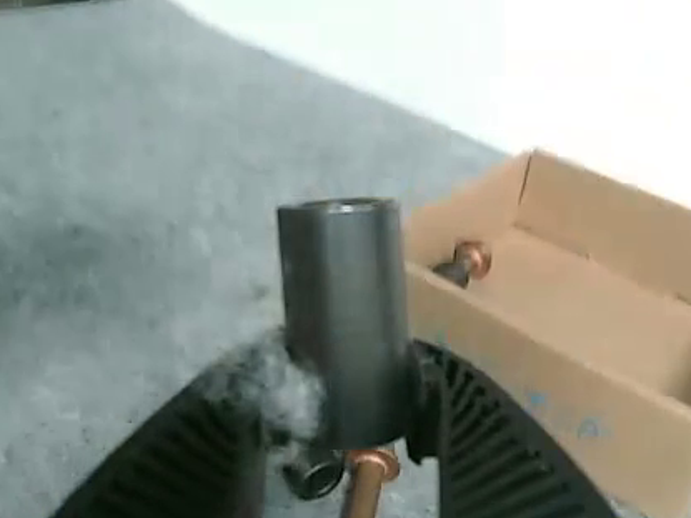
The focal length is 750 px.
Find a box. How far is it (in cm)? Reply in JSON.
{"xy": [621, 328], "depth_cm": 36.5}
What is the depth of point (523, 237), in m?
0.430
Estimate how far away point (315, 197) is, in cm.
44.2
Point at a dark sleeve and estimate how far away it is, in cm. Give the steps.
Position in the image: (342, 312)
Endpoints: (336, 198), (355, 449)
Apparent size = √((355 − 336)² + (449 − 198)²) = 252 px
Real size ≈ 3.7 cm
Depth = focal length × real size / apparent size = 750 × 3.7 / 252 = 11.0 cm
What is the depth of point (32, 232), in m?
0.375
